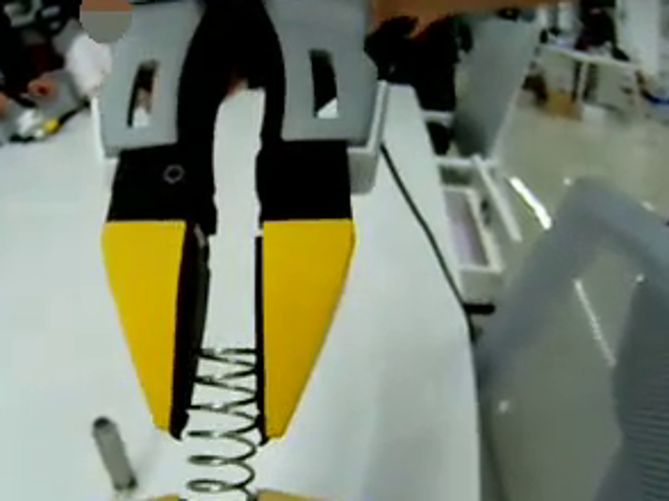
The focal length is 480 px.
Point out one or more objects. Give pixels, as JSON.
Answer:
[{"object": "spring", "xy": [219, 452]}]

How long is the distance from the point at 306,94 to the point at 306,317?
0.190 feet

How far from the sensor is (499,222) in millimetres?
714

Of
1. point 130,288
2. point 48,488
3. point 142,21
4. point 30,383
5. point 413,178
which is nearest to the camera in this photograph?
point 130,288

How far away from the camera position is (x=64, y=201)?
68.6 cm

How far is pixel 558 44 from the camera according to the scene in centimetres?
496.5

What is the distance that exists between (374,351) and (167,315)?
0.301m

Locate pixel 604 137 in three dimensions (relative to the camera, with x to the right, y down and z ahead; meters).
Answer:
(2.694, -1.070, 4.098)

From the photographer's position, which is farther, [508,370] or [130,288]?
[508,370]

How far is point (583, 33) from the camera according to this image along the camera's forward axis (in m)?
4.846

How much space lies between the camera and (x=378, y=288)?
1.525 feet

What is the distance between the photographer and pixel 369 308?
433 millimetres

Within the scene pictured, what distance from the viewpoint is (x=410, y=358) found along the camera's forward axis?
0.373 m

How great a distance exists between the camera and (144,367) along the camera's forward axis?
93 mm

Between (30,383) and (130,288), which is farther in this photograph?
(30,383)

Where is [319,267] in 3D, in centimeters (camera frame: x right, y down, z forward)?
(-0.3, 0.4, 10.1)

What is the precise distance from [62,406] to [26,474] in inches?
2.73
